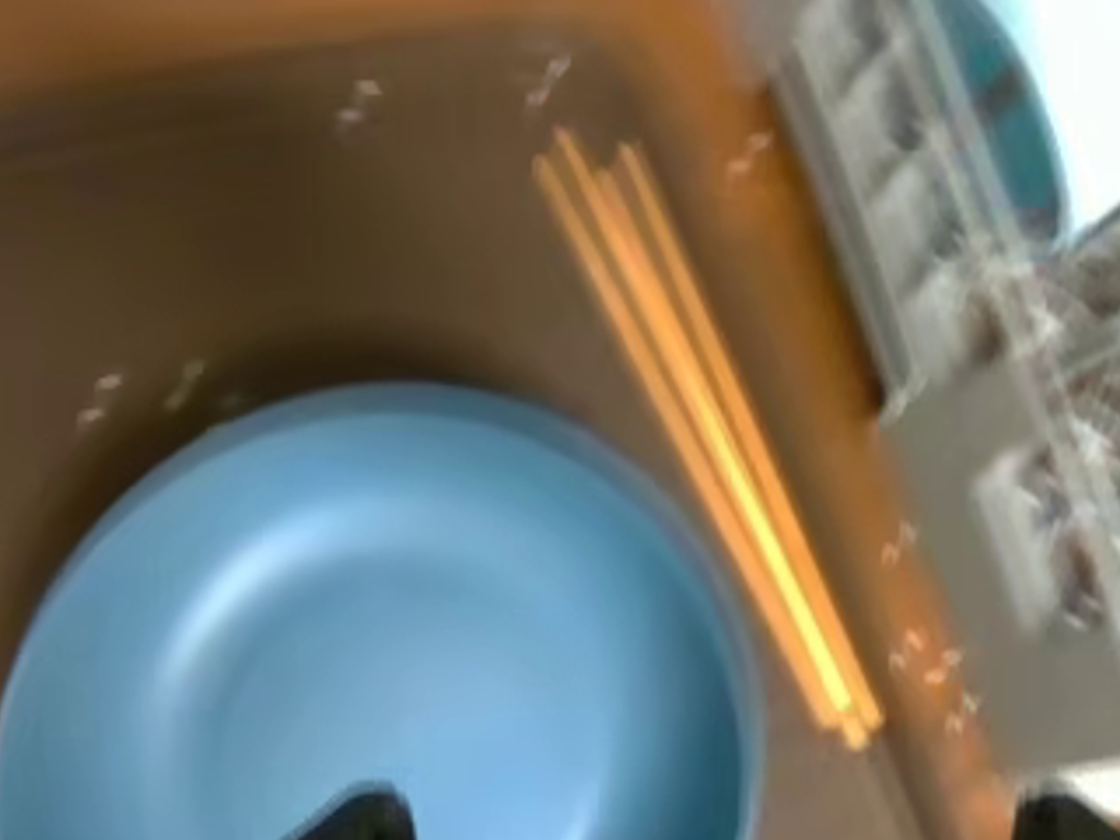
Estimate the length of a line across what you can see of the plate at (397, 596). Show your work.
True size ≈ 22.1 cm
Edge pixels: (17, 668), (758, 778)
Size in the image = √((758 − 17)² + (778 − 668)²) = 749 px
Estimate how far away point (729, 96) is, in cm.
47.8
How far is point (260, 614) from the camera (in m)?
0.357
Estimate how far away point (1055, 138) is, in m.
0.380
